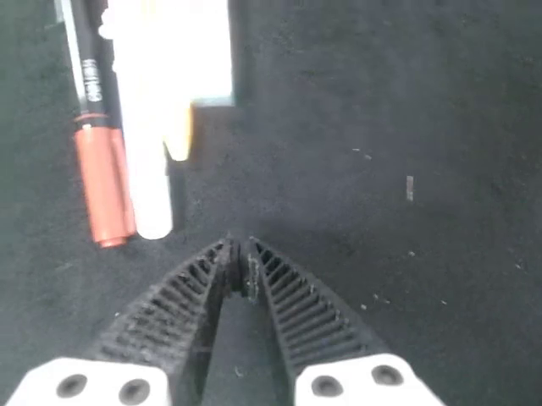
**Question:** How much distance lies between the white marker seen at [152, 169] and the surface at [128, 280], point to point?
A. 2 cm B. 4 cm
**Answer:** B

**Question:** Please give distance of the red-brown pen seen at [105, 182] from the surface at [300, 65].
A. 15 cm B. 8 cm
**Answer:** B

**Question:** Under 7 cm from the camera, the surface at [215, 155]?
A. No B. Yes
**Answer:** A

**Question:** So how far away from us is the red-brown pen seen at [105, 182] in this picture?
A. 13 cm B. 19 cm C. 43 cm D. 29 cm
**Answer:** A

**Question:** Need depth of the surface at [502, 75] from the camera.
A. 33 cm B. 14 cm C. 22 cm D. 9 cm
**Answer:** B

**Question:** Is the surface at [128, 280] nearer the camera than the surface at [356, 369], or is it the reverse?
A. the surface at [356, 369] B. the surface at [128, 280]
**Answer:** A

**Question:** Report the point-to-point distance between the surface at [135, 167] and the surface at [502, 75].
A. 31 cm B. 21 cm C. 14 cm
**Answer:** C

**Question:** Work out how far the white marker seen at [152, 169] is from the camera's viewpoint.
A. 13 cm B. 23 cm C. 74 cm D. 41 cm
**Answer:** A

